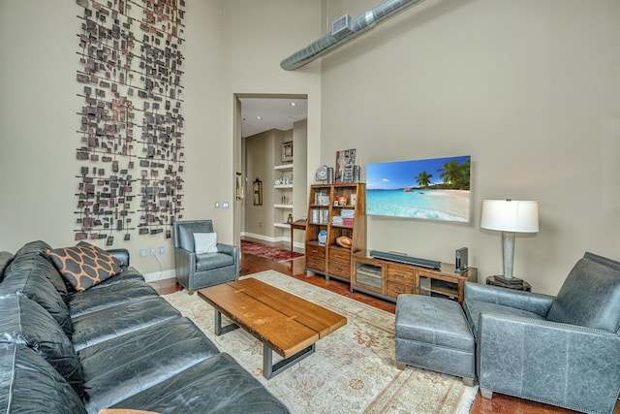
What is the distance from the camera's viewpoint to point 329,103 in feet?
15.9

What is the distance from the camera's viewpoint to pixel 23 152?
3006mm

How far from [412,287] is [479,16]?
3.24 metres

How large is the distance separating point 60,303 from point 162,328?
2.17 ft

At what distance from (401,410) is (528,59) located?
11.4 ft

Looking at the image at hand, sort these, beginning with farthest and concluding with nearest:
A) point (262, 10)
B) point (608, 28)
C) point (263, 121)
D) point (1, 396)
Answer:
point (263, 121)
point (262, 10)
point (608, 28)
point (1, 396)

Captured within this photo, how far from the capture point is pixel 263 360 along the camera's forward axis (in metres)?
2.10

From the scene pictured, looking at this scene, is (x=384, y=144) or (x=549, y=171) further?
(x=384, y=144)

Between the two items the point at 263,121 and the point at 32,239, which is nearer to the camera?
the point at 32,239

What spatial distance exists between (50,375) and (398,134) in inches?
158

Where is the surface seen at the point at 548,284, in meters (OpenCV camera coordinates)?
(2.40, 0.78, 2.68)

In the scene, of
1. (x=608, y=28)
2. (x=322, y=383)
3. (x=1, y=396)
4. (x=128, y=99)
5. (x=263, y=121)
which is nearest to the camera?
(x=1, y=396)

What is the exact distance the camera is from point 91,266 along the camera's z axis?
8.55ft

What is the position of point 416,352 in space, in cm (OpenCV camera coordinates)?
(78, 107, 197)

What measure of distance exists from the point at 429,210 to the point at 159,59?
4487mm

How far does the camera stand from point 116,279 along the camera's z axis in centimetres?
273

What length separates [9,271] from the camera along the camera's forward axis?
1.87m

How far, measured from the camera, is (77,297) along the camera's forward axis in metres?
2.28

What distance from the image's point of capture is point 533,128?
2.76 metres

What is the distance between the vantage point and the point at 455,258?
3.07 meters

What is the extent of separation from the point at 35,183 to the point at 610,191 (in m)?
5.89

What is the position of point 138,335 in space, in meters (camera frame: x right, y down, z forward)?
(-1.08, 0.81, 1.68)

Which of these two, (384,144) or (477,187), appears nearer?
(477,187)
